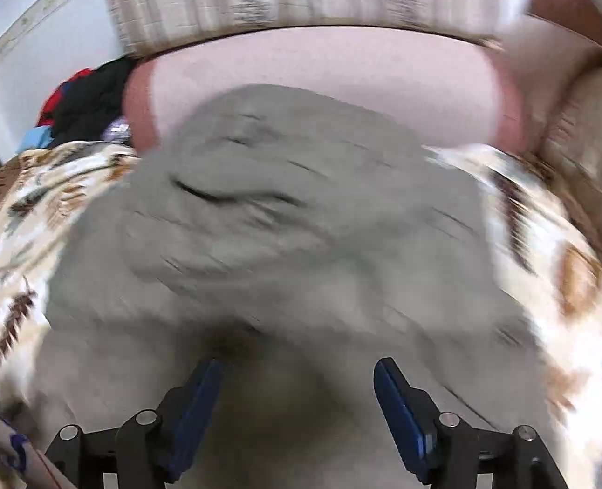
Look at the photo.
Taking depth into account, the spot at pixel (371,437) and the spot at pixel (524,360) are 148 mm apart.
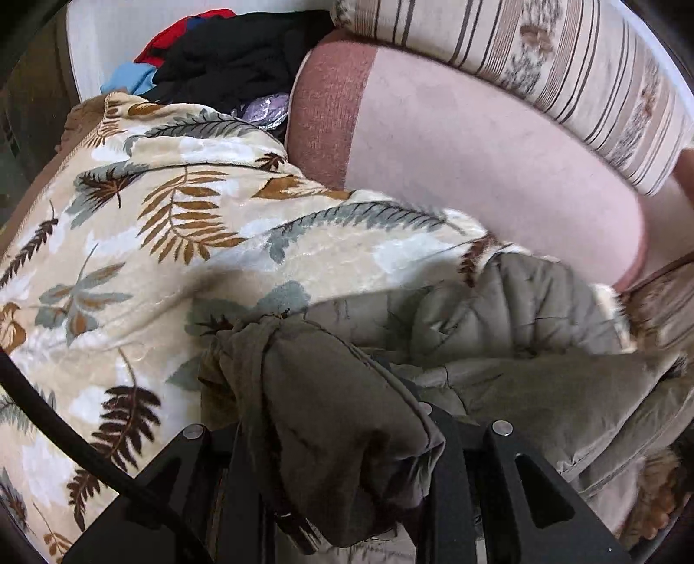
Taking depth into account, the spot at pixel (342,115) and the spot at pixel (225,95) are 193 mm apart.
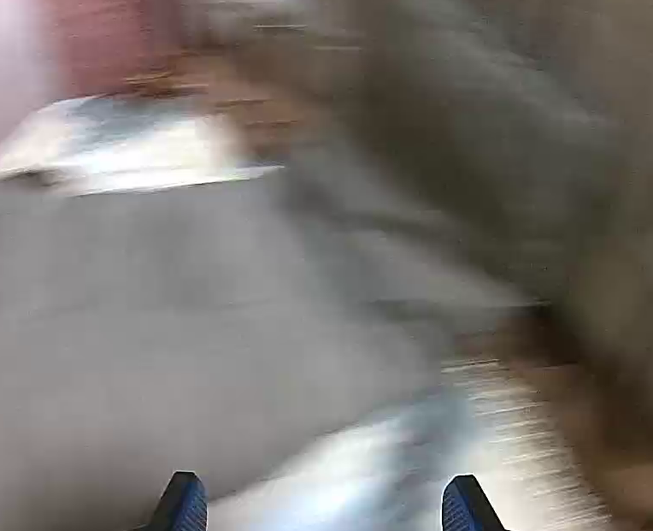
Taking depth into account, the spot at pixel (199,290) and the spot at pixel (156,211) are 55 mm apart.
